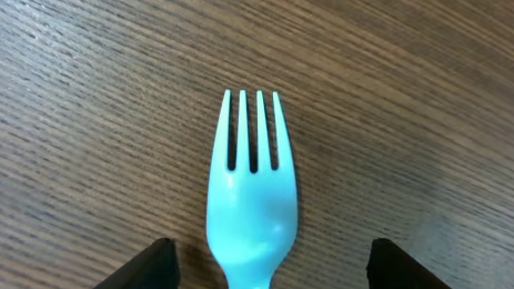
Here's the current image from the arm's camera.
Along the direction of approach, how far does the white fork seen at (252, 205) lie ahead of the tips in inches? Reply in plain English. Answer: 0.6 inches along the approach axis.
